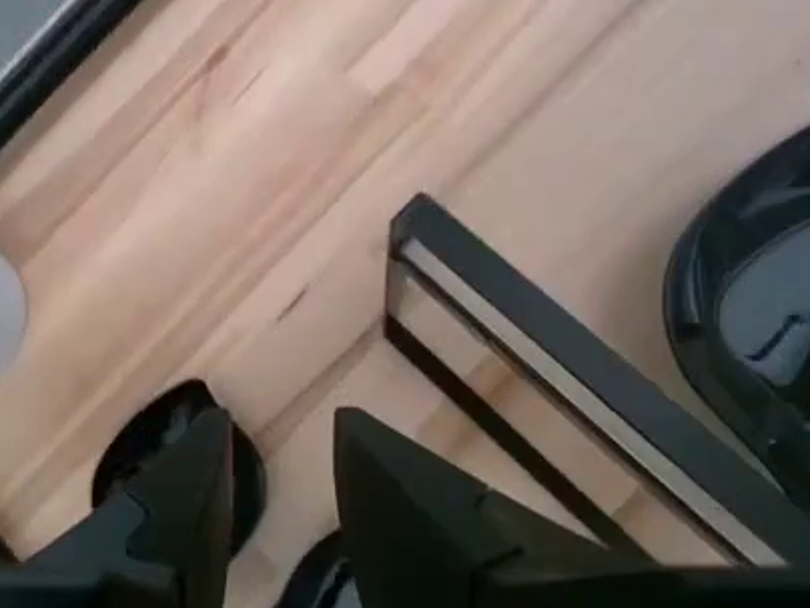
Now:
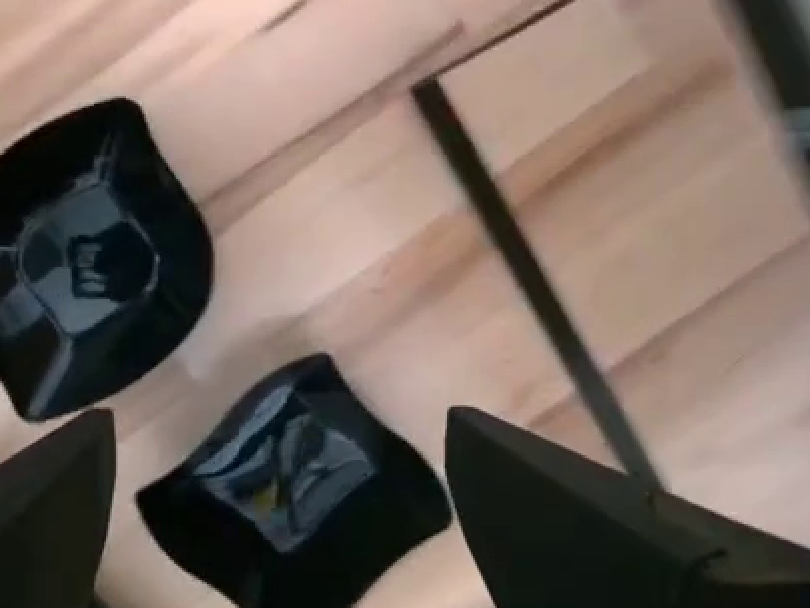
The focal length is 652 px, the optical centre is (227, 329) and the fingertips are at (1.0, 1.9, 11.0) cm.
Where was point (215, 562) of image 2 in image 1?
out of view
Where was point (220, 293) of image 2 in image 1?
[277, 499]
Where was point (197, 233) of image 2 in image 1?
[252, 459]
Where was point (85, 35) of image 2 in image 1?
[170, 344]
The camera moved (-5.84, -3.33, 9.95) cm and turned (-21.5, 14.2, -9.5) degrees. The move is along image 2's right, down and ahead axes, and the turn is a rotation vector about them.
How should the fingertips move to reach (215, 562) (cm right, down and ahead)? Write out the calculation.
Match in image 1: out of view, so can't triangulate
Estimated depth ≈ 23.6 cm
Right of the camera = (x − centre x) × depth / focal length = (215 − 227) × 23.6 / 652 = -0.4 cm
Down from the camera = (y − centre y) × depth / focal length = (562 − 329) × 23.6 / 652 = 8.4 cm
From the fingertips = (right, down, depth) − fingertips = (-0.4, 8.4, 23.6) − (1.0, 1.9, 11.0) = (-1.4, 6.5, 12.6) cm
Would the fingertips close on that exact spot? no
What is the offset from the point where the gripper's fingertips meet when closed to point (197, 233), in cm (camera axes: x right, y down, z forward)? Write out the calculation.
Match in image 1: (252, 459)
Lens distortion: small
Without the rotation = (252, 459) rotated by (21.5, -14.2, 9.5) degrees = (86, 200)
Shift in x = 86 − 197 = -111 px
Pixels from centre = 86 − 227 = -141 px
Depth = (focal length × move right − pixels from centre × move ahead) / shift = (652 × (-5.84) − (-141) × 9.95) / (-111) = (-3807.68 − (-1402.95)) / (-111) = -2404.73 / (-111) = 21.7 cm
Right of the camera = (x − centre x) × depth / focal length = (197 − 227) × 21.7 / 652 = -1.0 cm
Down from the camera = (y − centre y) × depth / focal length = (233 − 329) × 21.7 / 652 = -3.2 cm
From the fingertips = (right, down, depth) − fingertips = (-1.0, -3.2, 21.7) − (1.0, 1.9, 11.0) = (-2.0, -5.1, 10.7) cm
Would the fingertips close on that exact spot? no
